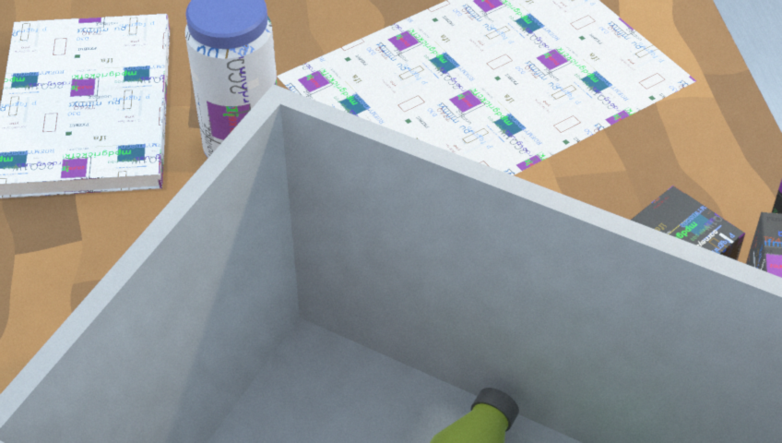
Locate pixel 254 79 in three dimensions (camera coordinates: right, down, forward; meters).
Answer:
(-0.104, -0.108, 1.030)

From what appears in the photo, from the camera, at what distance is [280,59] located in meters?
1.193

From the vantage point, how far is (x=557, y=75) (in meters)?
1.177

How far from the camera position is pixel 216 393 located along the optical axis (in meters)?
0.912

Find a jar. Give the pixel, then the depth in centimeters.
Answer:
(228, 63), 101.0 centimeters

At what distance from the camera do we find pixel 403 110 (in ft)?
3.771

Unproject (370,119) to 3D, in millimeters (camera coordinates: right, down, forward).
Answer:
(-18, -86, 1142)

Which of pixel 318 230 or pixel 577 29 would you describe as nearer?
pixel 318 230

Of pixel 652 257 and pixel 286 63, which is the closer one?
pixel 652 257

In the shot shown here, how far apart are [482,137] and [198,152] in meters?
0.236

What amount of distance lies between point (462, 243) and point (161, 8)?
0.516 meters

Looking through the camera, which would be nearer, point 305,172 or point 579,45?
point 305,172

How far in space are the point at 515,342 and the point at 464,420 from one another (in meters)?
0.061

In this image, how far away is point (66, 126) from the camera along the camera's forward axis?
3.657 feet

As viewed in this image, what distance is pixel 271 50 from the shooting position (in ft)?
3.393

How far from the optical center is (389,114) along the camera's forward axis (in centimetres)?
114.6

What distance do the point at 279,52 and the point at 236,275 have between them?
0.376 metres

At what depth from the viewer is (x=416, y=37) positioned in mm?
1211
